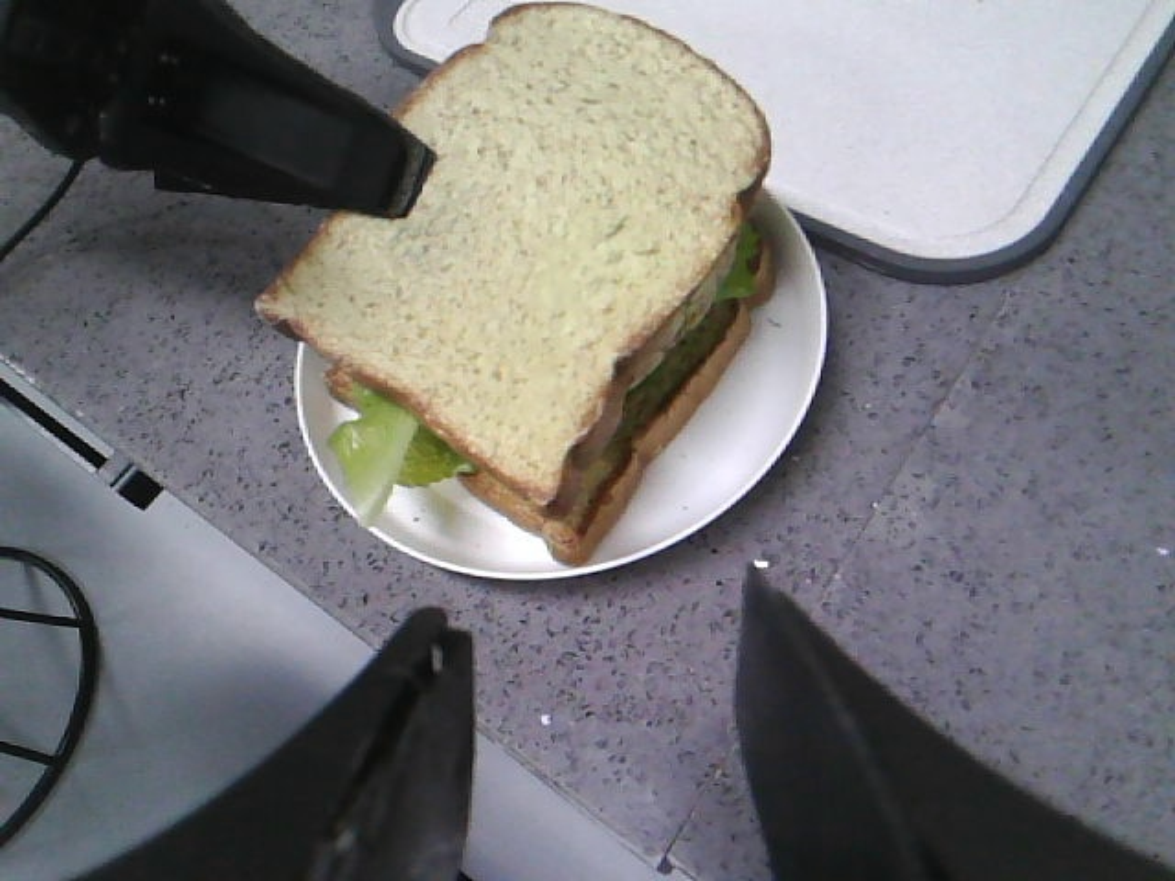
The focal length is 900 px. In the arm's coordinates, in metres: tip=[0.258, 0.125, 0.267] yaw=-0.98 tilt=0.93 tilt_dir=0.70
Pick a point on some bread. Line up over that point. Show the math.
Bread: at (564, 239)
Spot straight below the gripper: (691, 838)
Error right in the image ≈ -0.019 m
Error up in the image ≈ 0.148 m
Image right, in the arm's axes = (cos(yaw), sin(yaw)) = (cos(-0.98), sin(-0.98)) = (0.557, -0.830)
Image up, in the arm's axes = (-sin(yaw), cos(yaw)) = (0.830, 0.557)
Move = error right · image right + error up · image up = -0.019 · (0.557, -0.830) + 0.148 · (0.830, 0.557) = (0.112, 0.098) m
New position = tip + move = (0.258, 0.125) + (0.112, 0.098) = (0.370, 0.223) m
Length of the move = √(0.112² + 0.098²) = 0.149 m
Lined up before the move (within 0.02 m)? 0.149 ≥ 0.02, so no
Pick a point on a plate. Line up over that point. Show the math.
Plate: at (740, 430)
Spot straight below the gripper: (691, 838)
Error right in the image ≈ 0.026 m
Error up in the image ≈ 0.118 m
Image right, in the arm's axes = (cos(yaw), sin(yaw)) = (cos(-0.98), sin(-0.98)) = (0.557, -0.830)
Image up, in the arm's axes = (-sin(yaw), cos(yaw)) = (0.830, 0.557)
Move = error right · image right + error up · image up = 0.026 · (0.557, -0.830) + 0.118 · (0.830, 0.557) = (0.112, 0.044) m
New position = tip + move = (0.258, 0.125) + (0.112, 0.044) = (0.370, 0.169) m
Length of the move = √(0.112² + 0.044²) = 0.120 m
Lined up before the move (within 0.02 m)? 0.120 ≥ 0.02, so no
